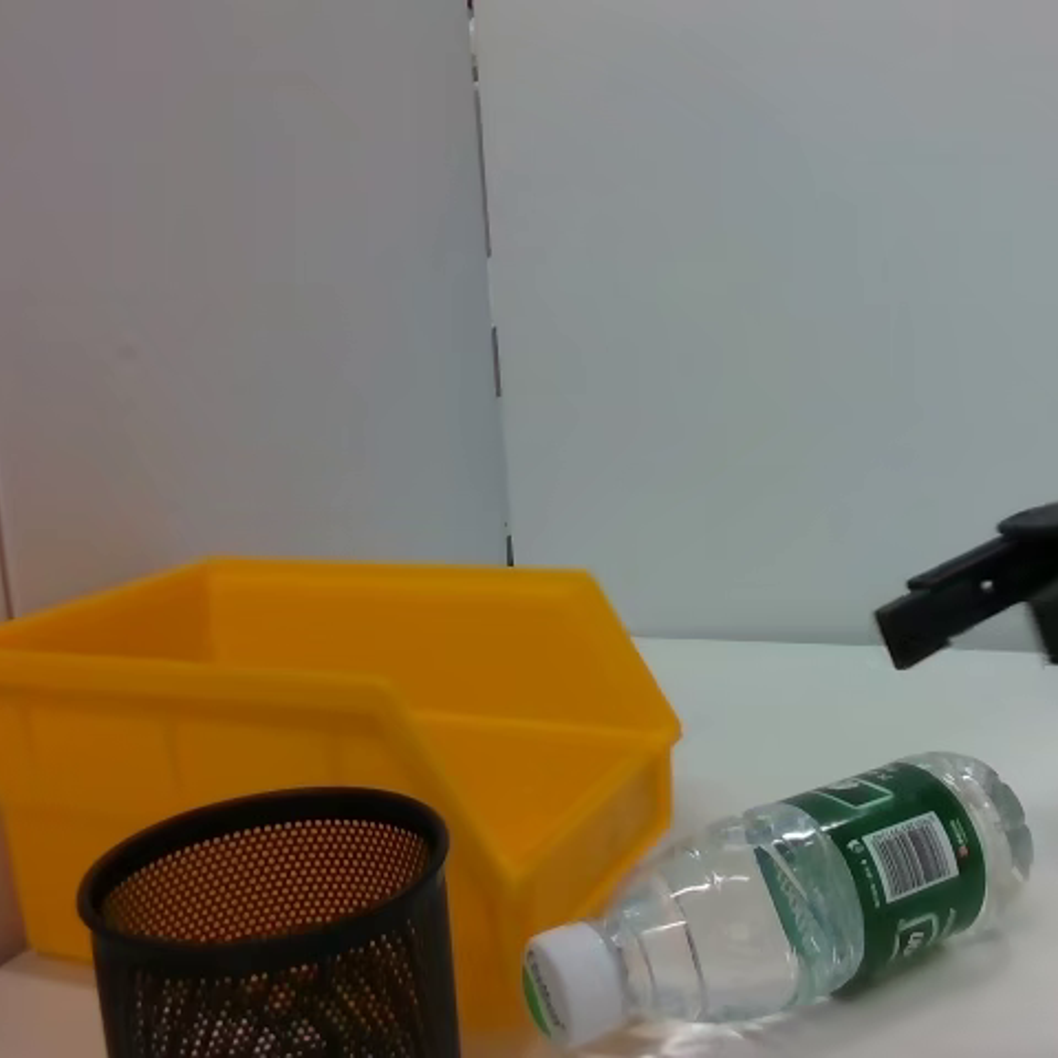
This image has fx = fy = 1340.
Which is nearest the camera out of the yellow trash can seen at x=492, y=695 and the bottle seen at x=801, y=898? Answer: bottle
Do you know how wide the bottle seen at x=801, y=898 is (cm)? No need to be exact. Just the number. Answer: 6
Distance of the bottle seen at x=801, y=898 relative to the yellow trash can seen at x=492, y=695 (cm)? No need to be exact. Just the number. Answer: 17
